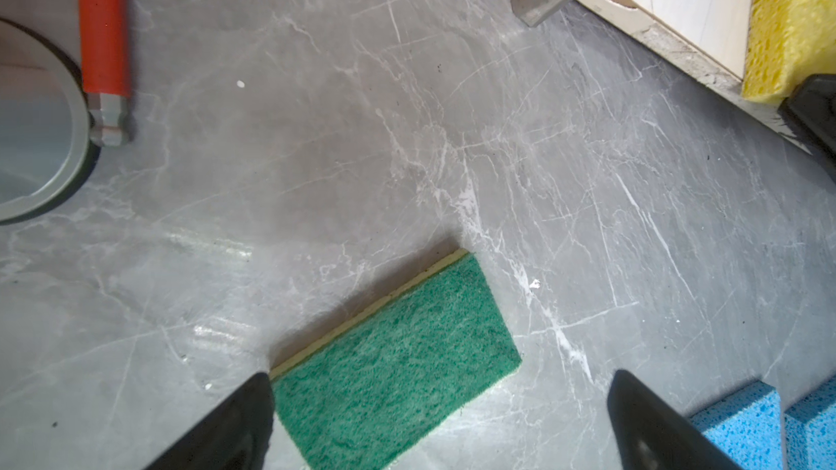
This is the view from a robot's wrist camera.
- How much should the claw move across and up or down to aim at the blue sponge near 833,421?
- right 14.2in and down 8.9in
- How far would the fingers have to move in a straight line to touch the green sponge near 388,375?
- 3.3in
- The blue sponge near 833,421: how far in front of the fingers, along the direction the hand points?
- 5.1in
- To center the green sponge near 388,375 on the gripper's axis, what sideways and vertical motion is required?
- left 1.1in and down 2.4in
